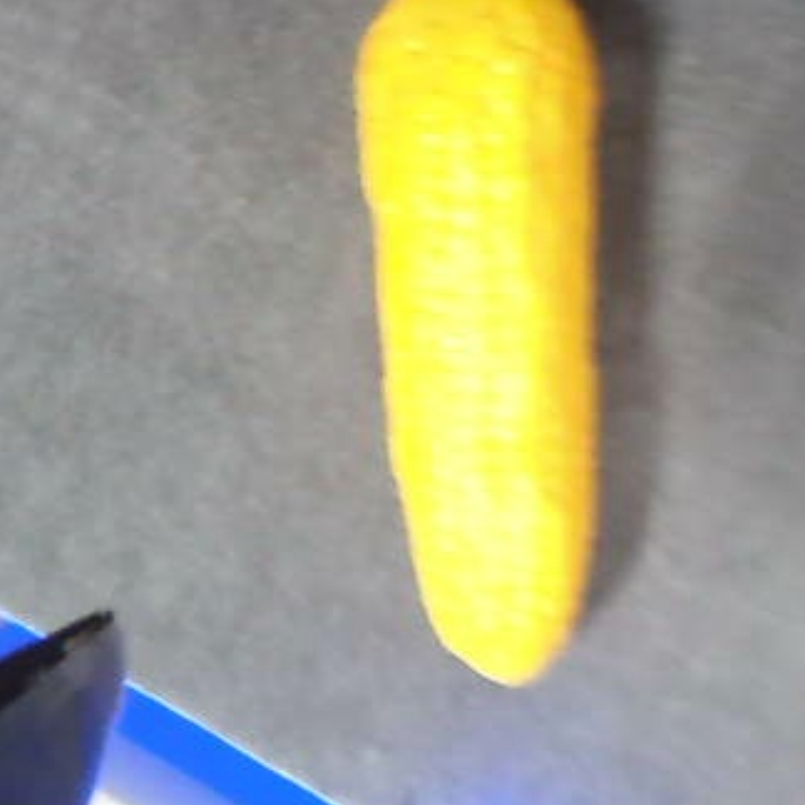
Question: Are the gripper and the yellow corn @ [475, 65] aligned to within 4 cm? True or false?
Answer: False.

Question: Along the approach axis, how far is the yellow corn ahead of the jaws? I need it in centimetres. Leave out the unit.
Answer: 10.1

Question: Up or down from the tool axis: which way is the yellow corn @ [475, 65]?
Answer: up

